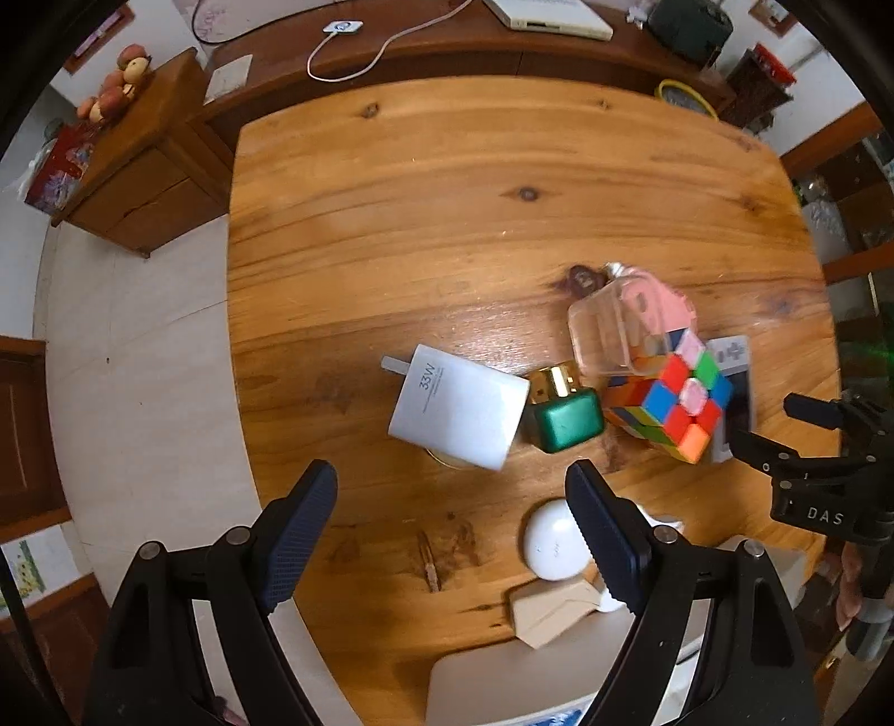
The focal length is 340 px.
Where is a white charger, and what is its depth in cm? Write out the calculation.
Pixel: (457, 406)
Opposite edges: (401, 388), (517, 427)
Span in the image = √((517 - 401)² + (427 - 388)²) = 122 px
Physical span ≈ 5.5 cm
Distance = focal length · physical span / span in the image = 340 · 5.5 / 122 = 15.3 cm
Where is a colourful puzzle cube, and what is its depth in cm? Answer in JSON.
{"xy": [675, 409], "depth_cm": 14.8}
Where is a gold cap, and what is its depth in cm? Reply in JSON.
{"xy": [554, 381], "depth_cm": 16.8}
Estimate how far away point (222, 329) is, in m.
0.819
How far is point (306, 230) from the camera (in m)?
0.194
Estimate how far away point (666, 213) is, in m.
0.210
